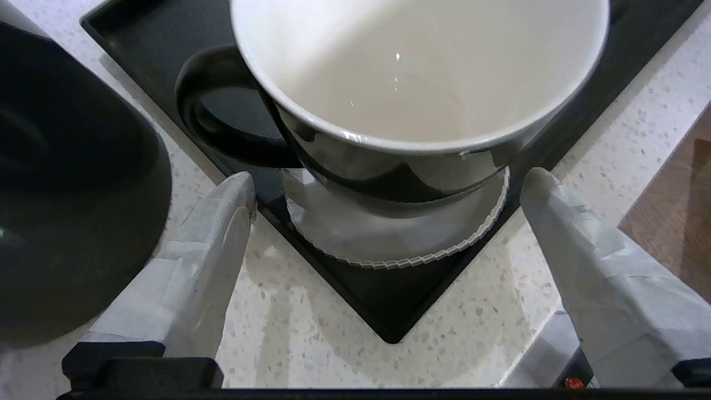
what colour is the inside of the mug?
the inside of the mug is white.

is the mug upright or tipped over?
it's upright

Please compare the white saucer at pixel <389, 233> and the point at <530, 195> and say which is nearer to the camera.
point at <530, 195>

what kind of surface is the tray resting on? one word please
countertop

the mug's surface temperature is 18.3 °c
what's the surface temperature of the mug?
18.3 °c

